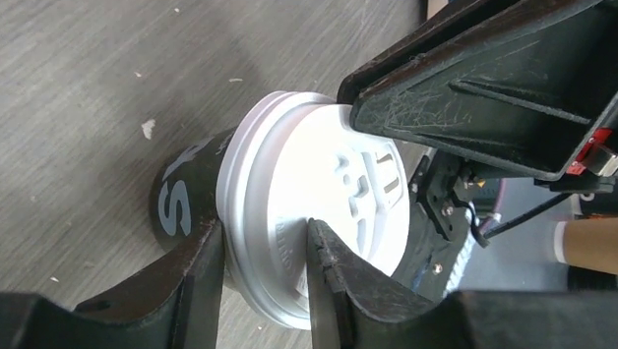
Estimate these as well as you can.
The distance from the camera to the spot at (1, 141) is 163 millimetres.
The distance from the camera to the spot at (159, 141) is 215 millimetres.
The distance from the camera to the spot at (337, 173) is 150 millimetres.
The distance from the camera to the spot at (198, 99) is 232 millimetres.
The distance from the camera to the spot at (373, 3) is 359 millimetres.
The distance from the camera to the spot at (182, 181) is 186 millimetres.
